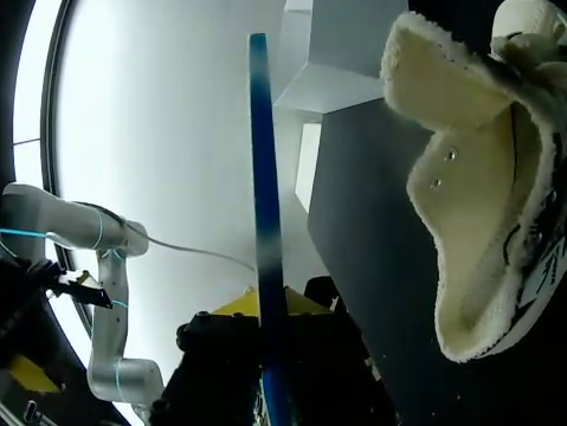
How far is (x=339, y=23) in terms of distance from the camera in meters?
0.229

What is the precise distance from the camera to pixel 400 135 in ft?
0.968

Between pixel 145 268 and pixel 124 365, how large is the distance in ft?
4.991

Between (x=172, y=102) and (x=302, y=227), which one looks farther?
(x=302, y=227)

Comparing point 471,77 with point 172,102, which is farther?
point 172,102

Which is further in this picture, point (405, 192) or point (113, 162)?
point (113, 162)

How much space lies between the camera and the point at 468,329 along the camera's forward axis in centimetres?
13.4

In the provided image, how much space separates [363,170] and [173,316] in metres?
2.122

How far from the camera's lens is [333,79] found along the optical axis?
0.973ft

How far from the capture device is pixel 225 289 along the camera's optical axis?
73.52 inches

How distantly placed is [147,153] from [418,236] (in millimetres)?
1629

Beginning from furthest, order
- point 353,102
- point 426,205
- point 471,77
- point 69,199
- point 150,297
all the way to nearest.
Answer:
point 150,297 > point 69,199 > point 353,102 > point 426,205 > point 471,77

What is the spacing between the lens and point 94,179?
1427mm

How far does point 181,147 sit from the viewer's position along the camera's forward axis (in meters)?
1.453

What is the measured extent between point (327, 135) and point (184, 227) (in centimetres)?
135.3

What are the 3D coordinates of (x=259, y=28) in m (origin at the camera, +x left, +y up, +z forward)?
(0.136, 1.129, 1.224)

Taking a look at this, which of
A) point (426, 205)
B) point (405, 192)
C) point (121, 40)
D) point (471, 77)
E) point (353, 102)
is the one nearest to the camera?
point (471, 77)

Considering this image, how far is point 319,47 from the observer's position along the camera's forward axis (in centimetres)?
23.7

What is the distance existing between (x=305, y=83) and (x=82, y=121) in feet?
5.891

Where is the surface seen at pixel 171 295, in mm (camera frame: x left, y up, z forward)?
(922, -691, 1837)

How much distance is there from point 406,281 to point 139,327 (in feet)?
8.210

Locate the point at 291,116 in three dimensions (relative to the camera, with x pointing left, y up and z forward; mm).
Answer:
(-55, 606, 1489)

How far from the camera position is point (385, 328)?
0.295 m
